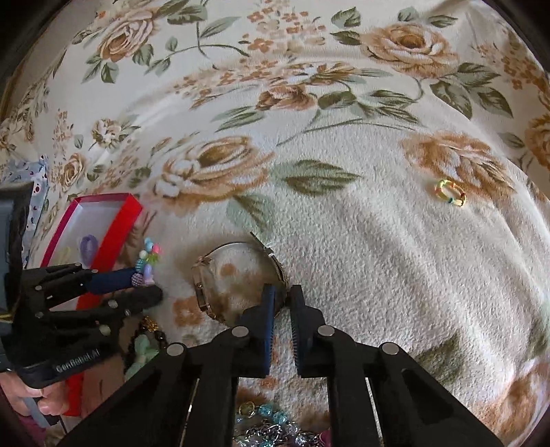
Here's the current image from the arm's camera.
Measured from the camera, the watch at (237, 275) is 13.9 cm away.
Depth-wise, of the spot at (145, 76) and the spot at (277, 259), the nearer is the spot at (277, 259).
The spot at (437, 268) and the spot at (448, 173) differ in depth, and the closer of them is the spot at (437, 268).
